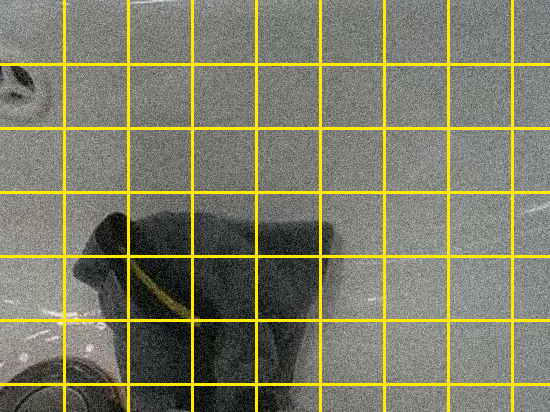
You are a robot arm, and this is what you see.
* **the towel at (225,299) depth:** 20.9 centimeters
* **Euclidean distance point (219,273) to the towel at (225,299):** 1.0 centimeters
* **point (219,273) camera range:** 21.5 centimeters
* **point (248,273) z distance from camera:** 21.7 centimeters
